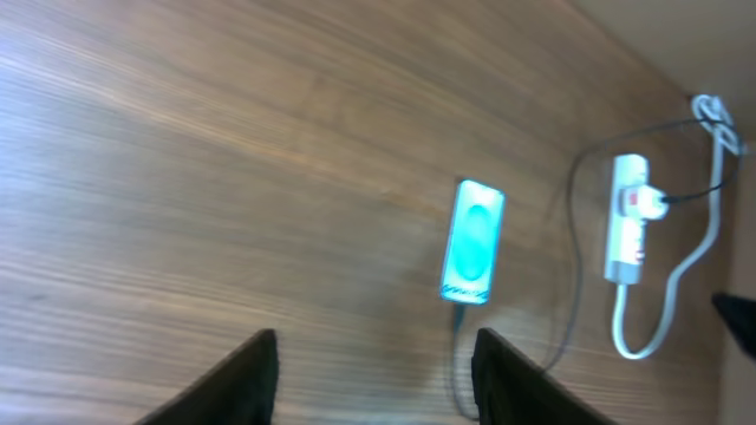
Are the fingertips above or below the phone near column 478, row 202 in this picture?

Below

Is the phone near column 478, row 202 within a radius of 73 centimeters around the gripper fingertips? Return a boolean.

True

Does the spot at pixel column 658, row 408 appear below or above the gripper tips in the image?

Below

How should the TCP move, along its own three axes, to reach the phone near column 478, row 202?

12.3 centimeters to the right, 12.4 centimeters down and 36.1 centimeters forward

